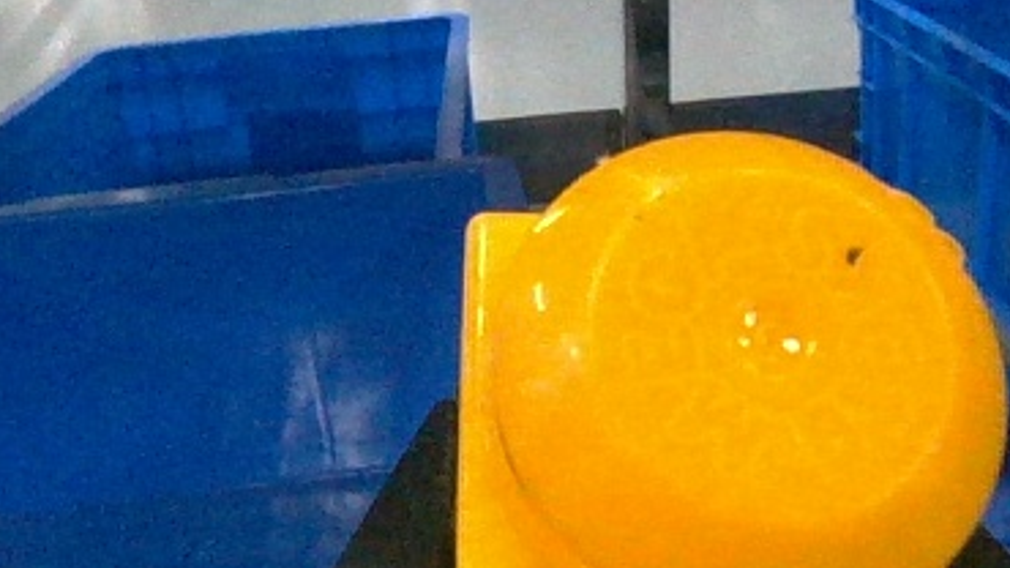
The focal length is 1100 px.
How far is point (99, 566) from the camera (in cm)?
53.3
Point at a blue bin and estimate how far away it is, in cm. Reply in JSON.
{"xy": [367, 91], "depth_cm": 97.6}
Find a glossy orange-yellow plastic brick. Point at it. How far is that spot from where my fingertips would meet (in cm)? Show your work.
Where the fingertips would meet: at (633, 444), depth ≈ 10.0 cm
Glossy orange-yellow plastic brick: at (738, 405), depth ≈ 6.1 cm
Ahead = object depth - fingertip depth = 6.1 - 10.0 = -3.9 cm
Right of the fingertips ≈ 0.3 cm
Down from the fingertips ≈ -1.1 cm
Straight-line distance = sqrt(ahead^2 + right^2 + down^2) = sqrt((-3.9)^2 + 0.3^2 + (-1.1)^2) = 4.1 cm
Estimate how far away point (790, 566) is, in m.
0.060
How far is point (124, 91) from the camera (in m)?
0.960
